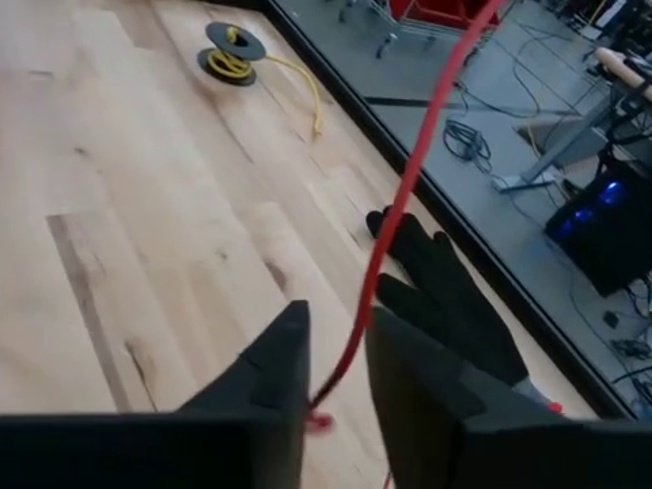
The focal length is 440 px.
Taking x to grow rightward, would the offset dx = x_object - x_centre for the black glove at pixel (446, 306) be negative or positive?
positive

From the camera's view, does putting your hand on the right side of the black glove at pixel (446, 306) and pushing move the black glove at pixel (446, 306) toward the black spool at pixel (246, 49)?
yes

